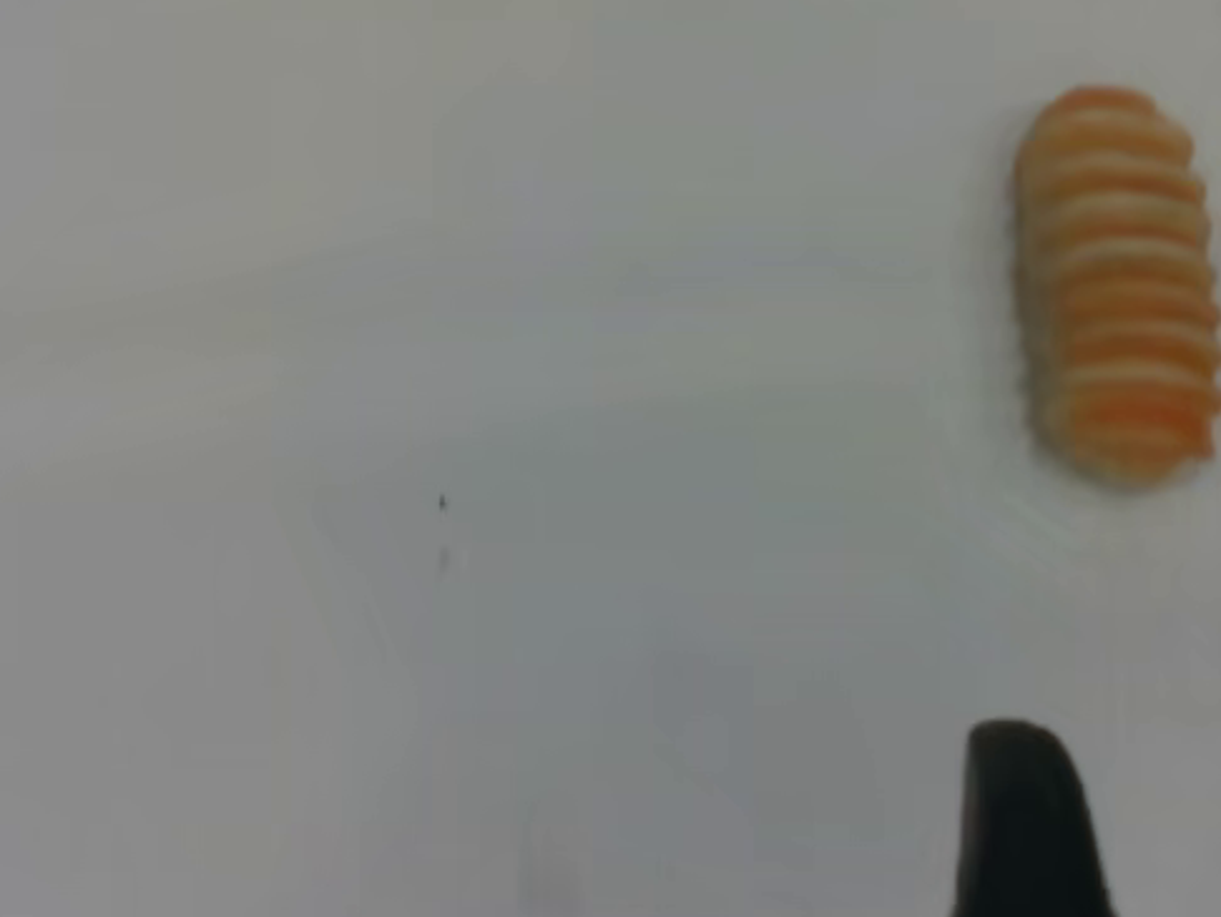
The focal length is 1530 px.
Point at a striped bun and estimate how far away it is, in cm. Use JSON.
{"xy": [1116, 280], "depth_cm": 50.7}
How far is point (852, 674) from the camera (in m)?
0.494
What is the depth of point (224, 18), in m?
0.606
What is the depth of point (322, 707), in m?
0.491
